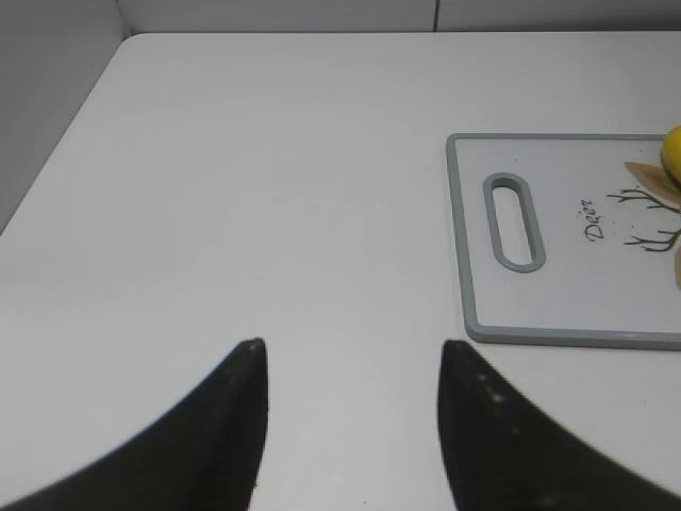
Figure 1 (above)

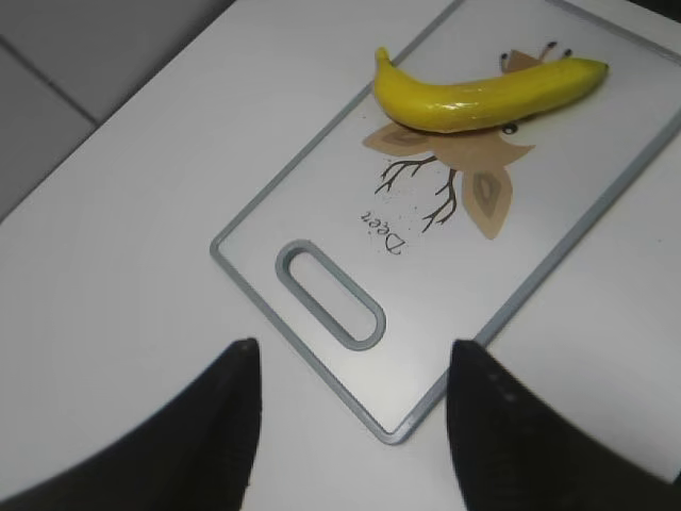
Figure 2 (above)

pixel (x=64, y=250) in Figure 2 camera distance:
50.0 centimetres
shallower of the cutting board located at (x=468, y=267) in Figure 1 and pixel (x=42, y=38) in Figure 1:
the cutting board located at (x=468, y=267) in Figure 1
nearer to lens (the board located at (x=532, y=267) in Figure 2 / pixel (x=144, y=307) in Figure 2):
the board located at (x=532, y=267) in Figure 2
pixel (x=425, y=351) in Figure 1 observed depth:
37.2 centimetres
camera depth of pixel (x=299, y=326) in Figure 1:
38.9 centimetres
